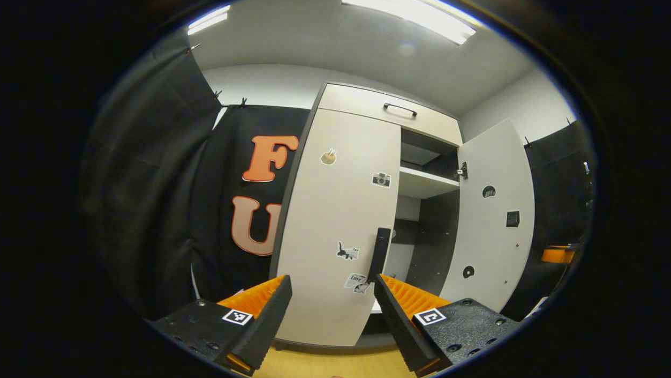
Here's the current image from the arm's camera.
is the shelves seen at x=423, y=182 closer than 100 centimeters to the camera
Return a boolean.
True

What's the distance from my viewpoint to the hinge seen at x=463, y=170? I need it in centimetres.
45.5

Depth to point x=198, y=213, please. I need it in centimetres.
70.2

Who's closer to the camera, point x=416, y=90 or point x=233, y=222?
point x=233, y=222

Distance of point x=259, y=184 from the lens? I need it in centimetres.
87.0

Compare the depth of point x=254, y=221 and point x=311, y=236; which is closer to the camera?
point x=311, y=236

How far away does point x=386, y=80 sit from the point where this was shot? I need it in centimetres.
161.4

